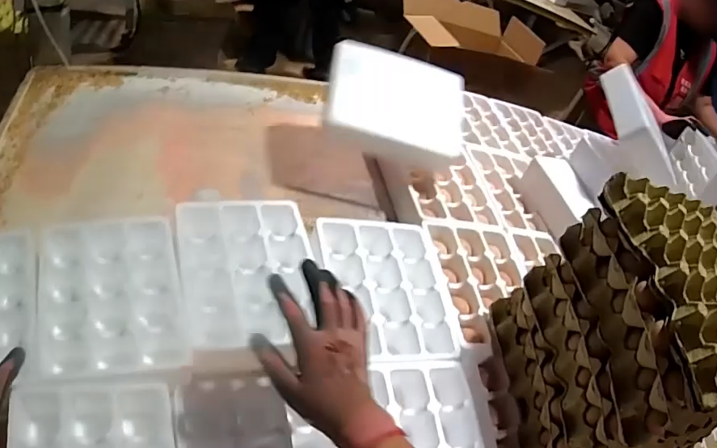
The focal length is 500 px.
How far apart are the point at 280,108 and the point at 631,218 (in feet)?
2.540

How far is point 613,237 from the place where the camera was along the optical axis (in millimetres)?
533

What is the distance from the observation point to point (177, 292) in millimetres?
599

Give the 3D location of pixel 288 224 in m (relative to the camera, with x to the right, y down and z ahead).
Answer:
(-0.105, 0.002, 0.734)

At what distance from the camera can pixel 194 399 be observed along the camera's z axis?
0.505 metres

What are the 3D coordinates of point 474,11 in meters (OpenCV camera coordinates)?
(0.656, -1.089, 2.375)

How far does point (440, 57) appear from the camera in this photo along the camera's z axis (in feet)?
6.583

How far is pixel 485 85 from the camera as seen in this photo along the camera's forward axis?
88.80 inches

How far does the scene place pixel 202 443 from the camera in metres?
0.482

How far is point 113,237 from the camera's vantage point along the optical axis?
61.8 cm

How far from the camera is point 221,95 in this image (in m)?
1.046

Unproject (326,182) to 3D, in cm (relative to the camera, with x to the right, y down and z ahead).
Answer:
(-6.0, -7.8, 94.6)

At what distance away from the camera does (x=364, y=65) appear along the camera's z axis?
844mm

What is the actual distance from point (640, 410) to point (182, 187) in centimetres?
76.6

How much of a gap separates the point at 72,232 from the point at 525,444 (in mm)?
692
